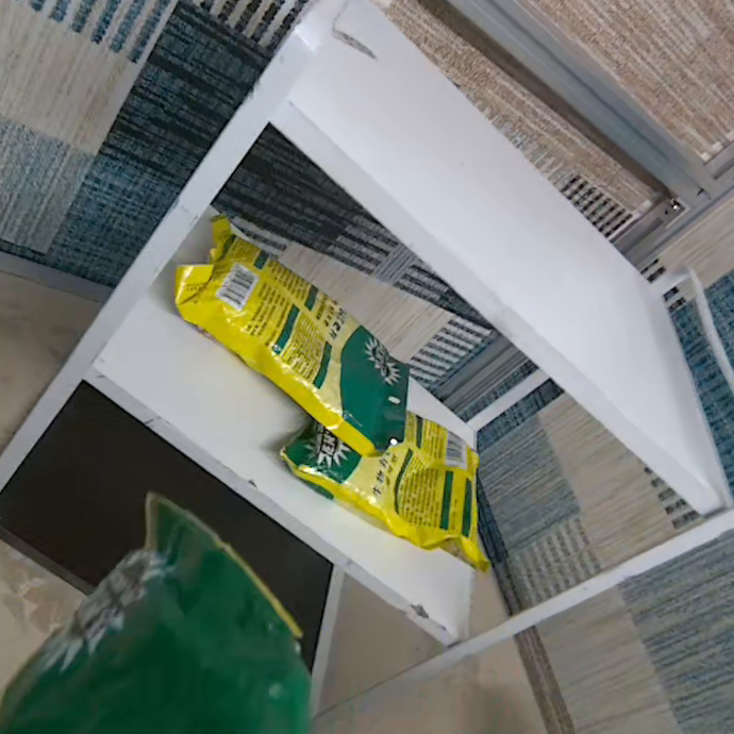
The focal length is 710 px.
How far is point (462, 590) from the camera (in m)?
0.468
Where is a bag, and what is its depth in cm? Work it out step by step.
Pixel: (242, 296)
Opposite edges: (202, 264), (405, 423)
Apparent size = √((405 - 202)² + (423 - 264)²) = 258 px
Real size ≈ 16.1 cm
Depth = focal length · real size / apparent size = 710 · 16.1 / 258 = 44.3 cm
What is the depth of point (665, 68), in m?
0.609
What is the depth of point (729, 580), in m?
0.697
